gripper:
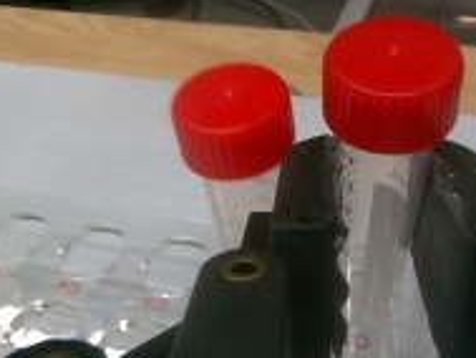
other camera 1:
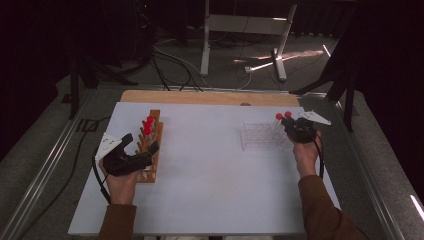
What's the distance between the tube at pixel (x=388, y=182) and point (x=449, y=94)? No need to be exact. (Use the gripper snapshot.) Straight line: 15 millimeters.
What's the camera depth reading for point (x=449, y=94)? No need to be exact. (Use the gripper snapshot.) The depth is 65 millimeters.
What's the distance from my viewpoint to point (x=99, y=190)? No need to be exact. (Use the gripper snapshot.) Looks like 271 millimeters.
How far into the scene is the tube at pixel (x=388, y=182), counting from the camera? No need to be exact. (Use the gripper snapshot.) It's 73 millimeters away.
